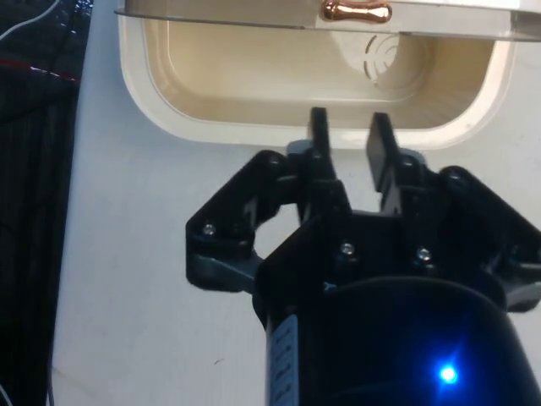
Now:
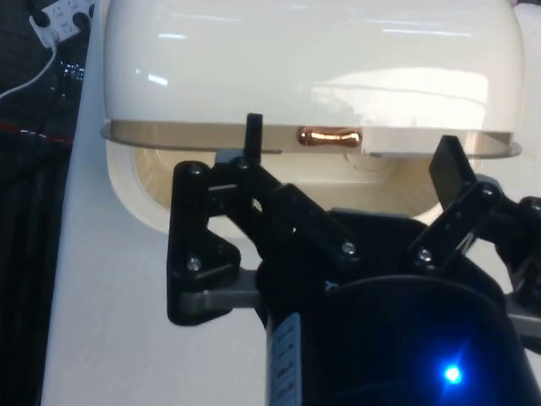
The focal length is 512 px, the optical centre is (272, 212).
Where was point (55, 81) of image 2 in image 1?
[65, 17]
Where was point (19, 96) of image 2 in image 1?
[29, 33]
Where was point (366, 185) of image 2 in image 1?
[387, 104]
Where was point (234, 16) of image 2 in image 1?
out of view
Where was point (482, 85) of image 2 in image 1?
out of view
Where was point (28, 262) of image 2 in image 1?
[40, 202]
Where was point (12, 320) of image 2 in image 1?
[25, 260]
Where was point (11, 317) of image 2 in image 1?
[24, 257]
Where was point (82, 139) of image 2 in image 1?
[93, 50]
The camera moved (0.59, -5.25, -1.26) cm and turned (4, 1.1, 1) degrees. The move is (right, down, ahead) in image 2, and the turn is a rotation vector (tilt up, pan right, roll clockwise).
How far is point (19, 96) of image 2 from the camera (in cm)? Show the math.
Match in image 1: (29, 33)
Lens distortion: small
With the camera's turn undone = (29, 33) rotated by (-4, -1.1, -1) degrees = (19, 75)
Shift in y = 75 − 96 = -21 px
Pixels from centre = 75 − 212 = -137 px
Depth = (focal length × move down − pixels from centre × move ahead) / shift = (512 × (-5.25) − (-137) × (-1.26)) / (-21) = (-2688 − 172.62) / (-21) = -2860.62 / (-21) = 136.2 cm
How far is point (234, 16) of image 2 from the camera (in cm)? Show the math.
Match in image 1: out of view, so can't triangulate
Depth by eye ≈ 32.4 cm
